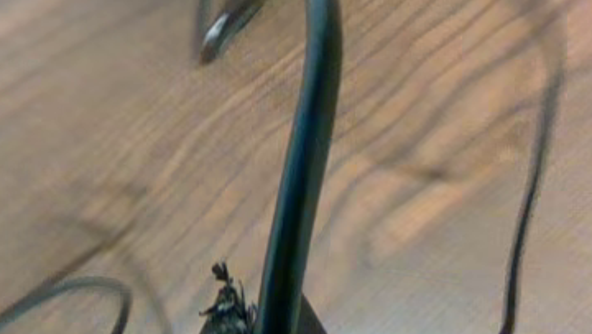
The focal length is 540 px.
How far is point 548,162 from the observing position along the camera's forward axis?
12.14 inches

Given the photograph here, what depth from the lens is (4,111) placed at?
0.969 ft

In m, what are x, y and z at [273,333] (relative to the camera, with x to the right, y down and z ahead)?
(-0.004, 0.024, 0.080)

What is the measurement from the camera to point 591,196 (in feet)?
1.011

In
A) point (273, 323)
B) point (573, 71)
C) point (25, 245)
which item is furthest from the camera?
point (573, 71)

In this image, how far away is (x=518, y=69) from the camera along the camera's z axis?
312mm

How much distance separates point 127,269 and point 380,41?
19.3cm

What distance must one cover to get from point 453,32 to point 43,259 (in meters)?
0.266

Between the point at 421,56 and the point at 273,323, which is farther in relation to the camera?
the point at 421,56

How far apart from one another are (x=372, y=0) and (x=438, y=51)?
0.157 feet

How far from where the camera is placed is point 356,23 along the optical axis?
0.310 m

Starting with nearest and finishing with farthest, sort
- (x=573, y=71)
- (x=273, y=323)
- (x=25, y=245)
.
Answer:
(x=273, y=323) < (x=25, y=245) < (x=573, y=71)

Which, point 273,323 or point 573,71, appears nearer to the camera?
point 273,323

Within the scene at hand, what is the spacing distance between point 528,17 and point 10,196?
1.032ft

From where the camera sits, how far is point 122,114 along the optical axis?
0.981 feet

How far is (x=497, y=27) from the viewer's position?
12.35 inches

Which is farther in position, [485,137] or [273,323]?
[485,137]

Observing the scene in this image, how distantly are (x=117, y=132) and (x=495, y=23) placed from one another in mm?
226

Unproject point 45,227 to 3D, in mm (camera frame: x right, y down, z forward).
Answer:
(-142, 35, 292)

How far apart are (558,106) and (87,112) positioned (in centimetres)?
26.7

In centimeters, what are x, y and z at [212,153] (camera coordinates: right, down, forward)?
(-4.8, -0.8, 30.0)

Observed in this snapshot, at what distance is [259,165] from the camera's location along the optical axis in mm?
301

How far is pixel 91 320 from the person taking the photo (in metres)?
0.289
